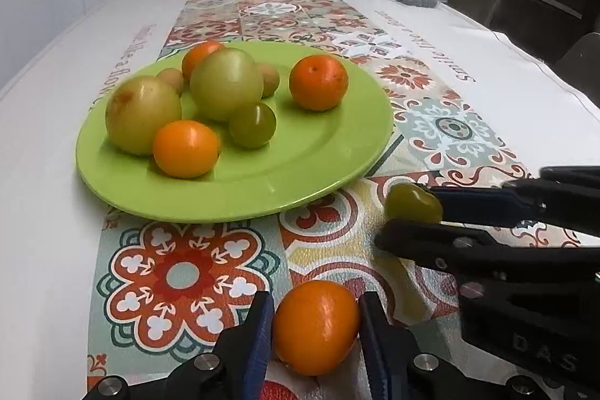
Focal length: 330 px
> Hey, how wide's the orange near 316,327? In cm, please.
3 cm
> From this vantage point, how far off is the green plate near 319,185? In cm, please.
16 cm
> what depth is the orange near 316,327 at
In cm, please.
10 cm
